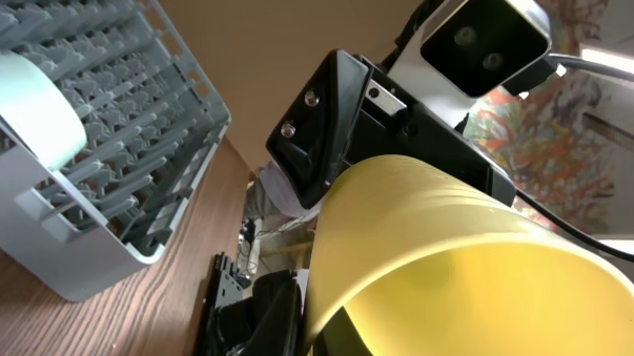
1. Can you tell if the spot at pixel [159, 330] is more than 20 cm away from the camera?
yep
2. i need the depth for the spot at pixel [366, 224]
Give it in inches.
3
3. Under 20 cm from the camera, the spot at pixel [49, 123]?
nope
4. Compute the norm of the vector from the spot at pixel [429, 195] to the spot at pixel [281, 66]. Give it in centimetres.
80
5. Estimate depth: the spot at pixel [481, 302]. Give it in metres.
0.12
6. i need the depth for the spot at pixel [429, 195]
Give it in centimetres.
8
